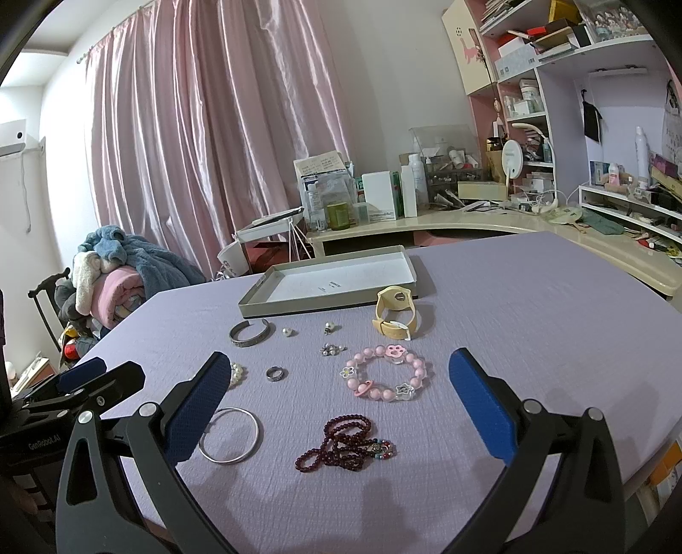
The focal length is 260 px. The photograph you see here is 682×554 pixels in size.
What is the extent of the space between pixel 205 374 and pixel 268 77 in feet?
4.685

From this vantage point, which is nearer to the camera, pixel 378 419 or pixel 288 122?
pixel 378 419

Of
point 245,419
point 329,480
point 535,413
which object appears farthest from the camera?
point 245,419

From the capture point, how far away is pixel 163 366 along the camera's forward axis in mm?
328

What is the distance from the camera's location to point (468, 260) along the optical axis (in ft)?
1.559

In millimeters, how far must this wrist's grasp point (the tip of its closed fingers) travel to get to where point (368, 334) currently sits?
205

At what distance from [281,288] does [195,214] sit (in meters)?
0.956

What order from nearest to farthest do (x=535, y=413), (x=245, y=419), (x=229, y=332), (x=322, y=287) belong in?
1. (x=535, y=413)
2. (x=245, y=419)
3. (x=229, y=332)
4. (x=322, y=287)

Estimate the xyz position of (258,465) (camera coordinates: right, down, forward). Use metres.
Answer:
(-0.070, 0.159, 0.174)

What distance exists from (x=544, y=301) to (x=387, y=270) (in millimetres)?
293

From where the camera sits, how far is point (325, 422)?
0.212 meters

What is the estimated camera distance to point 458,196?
1039mm

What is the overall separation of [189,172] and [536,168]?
63.39 inches

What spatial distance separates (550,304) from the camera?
0.919 feet

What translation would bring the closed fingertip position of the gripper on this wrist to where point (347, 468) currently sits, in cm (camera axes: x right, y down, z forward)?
(0.4, 11.0, 3.4)

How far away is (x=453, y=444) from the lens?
162mm

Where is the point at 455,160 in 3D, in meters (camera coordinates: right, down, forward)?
(0.535, -0.550, 1.063)

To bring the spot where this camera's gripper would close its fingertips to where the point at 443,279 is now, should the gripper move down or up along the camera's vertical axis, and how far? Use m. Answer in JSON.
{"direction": "up", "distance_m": 0.033}

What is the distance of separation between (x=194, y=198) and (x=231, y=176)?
0.225m

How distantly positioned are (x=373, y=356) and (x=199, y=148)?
1260mm

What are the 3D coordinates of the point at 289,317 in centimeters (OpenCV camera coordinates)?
(-8.2, 6.3, 41.0)

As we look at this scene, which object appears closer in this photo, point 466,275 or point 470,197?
point 466,275

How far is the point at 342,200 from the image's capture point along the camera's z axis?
962 millimetres

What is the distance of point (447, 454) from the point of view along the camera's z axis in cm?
15.6

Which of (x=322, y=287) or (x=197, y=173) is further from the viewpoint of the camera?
(x=197, y=173)

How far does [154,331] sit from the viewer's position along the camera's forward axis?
44.9cm

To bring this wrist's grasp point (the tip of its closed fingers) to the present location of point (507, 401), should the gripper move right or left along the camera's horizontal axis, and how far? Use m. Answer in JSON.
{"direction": "right", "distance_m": 0.051}
